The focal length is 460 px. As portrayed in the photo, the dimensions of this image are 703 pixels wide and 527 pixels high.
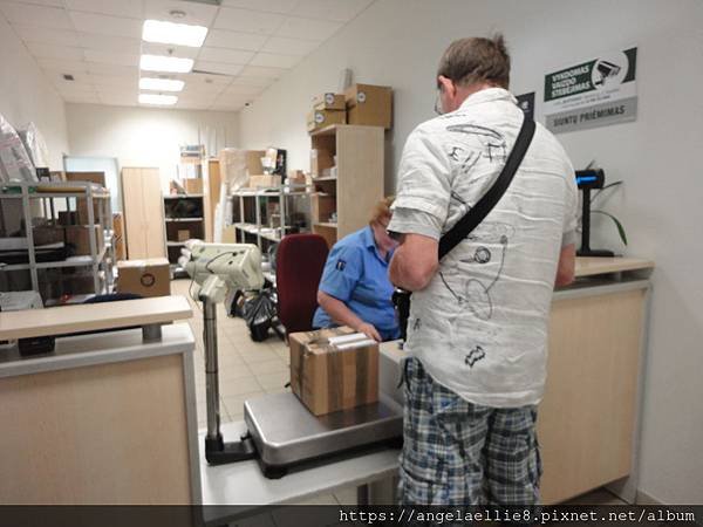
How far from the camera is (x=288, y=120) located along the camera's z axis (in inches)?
246

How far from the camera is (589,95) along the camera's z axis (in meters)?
2.18

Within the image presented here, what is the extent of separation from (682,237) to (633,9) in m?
0.99

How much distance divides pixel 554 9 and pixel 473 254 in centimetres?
197

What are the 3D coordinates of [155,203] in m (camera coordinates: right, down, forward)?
(-3.45, -1.06, 8.16)

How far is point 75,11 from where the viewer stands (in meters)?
4.03

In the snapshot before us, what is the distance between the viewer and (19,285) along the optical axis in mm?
3408

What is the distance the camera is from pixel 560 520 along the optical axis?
6.52 feet

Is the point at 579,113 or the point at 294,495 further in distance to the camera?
the point at 579,113

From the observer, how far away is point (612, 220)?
2143mm

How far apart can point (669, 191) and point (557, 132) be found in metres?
0.65

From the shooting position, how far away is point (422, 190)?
1.01 m

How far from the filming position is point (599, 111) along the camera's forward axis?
2148 mm

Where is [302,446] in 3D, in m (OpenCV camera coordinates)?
(-0.13, 0.48, 1.21)

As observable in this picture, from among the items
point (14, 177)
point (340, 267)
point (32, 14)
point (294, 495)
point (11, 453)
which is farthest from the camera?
point (32, 14)

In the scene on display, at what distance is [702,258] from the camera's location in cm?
181

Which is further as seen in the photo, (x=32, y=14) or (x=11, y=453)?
(x=32, y=14)

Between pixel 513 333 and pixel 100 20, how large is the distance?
188 inches

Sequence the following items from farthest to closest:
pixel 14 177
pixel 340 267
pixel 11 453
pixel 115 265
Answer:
pixel 115 265 → pixel 14 177 → pixel 340 267 → pixel 11 453

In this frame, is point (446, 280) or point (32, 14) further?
point (32, 14)

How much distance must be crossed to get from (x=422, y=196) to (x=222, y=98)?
303 inches

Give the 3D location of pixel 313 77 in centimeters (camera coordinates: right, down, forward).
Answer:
(-44, -213, 532)

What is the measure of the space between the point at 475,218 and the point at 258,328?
3.71 m
